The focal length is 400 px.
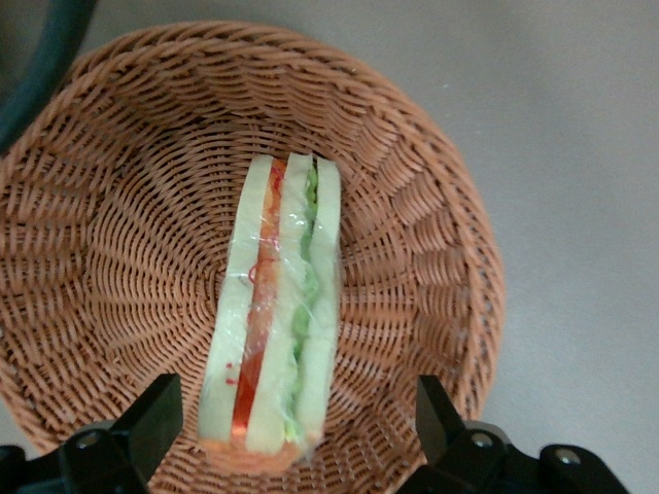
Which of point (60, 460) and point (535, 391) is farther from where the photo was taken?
point (535, 391)

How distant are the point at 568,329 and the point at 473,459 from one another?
0.193 metres

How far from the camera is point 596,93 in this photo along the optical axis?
22.7cm

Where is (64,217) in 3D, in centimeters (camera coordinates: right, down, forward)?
(-16.7, -2.2, 24.7)

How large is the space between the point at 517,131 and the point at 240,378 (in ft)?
0.672

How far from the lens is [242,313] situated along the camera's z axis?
0.158m

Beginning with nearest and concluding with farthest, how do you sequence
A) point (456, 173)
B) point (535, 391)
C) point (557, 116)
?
point (456, 173) → point (557, 116) → point (535, 391)

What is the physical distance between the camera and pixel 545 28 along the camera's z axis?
22.4cm

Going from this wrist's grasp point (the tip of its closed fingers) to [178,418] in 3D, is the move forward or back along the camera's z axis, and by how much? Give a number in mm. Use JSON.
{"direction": "back", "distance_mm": 18}

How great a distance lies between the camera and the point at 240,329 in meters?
0.154

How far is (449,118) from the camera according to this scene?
9.30 inches

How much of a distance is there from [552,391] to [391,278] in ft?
0.434

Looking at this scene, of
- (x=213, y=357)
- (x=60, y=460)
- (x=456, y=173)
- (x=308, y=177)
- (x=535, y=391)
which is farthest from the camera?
(x=535, y=391)

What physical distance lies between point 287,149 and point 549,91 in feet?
0.508

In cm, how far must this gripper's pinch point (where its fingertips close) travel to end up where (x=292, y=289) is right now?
3.7

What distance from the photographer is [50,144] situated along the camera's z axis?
21.8 cm

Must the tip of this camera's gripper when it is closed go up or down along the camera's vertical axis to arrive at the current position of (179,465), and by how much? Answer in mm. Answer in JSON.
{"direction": "down", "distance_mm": 89}

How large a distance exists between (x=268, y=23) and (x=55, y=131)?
0.134 meters

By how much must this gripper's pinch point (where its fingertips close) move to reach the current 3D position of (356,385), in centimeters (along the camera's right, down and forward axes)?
(2.8, 3.2, 9.0)

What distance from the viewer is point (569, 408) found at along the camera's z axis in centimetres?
25.9

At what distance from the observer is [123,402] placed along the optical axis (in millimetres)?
272

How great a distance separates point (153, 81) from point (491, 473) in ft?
0.743

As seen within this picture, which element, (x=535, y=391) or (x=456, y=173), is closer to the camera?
(x=456, y=173)

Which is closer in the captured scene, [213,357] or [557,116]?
[213,357]

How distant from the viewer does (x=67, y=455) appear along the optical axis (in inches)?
3.87

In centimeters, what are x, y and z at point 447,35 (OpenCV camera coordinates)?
(6.6, -12.5, 22.9)

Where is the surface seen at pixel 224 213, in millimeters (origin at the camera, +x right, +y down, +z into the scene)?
(-65, -24, 243)
